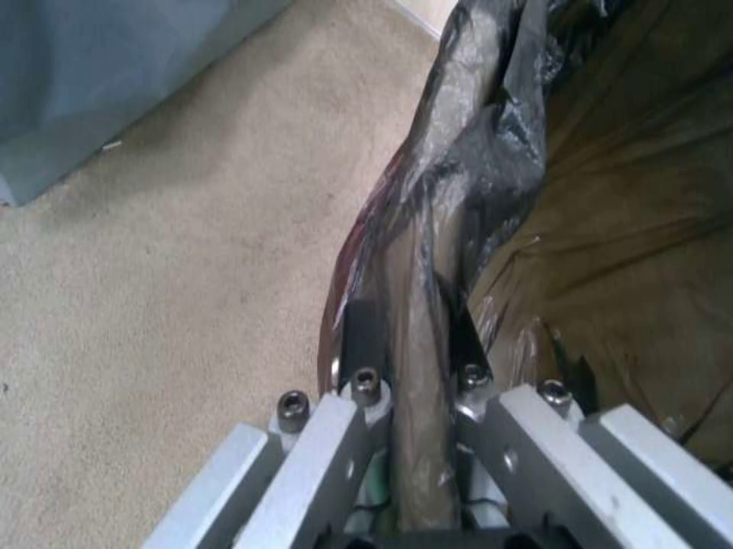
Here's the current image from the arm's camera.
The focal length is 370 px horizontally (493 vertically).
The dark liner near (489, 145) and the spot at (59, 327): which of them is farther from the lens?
the spot at (59, 327)
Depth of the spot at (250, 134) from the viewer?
0.511 meters
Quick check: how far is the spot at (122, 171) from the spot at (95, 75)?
0.158 meters
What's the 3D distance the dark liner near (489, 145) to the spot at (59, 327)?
0.391 meters
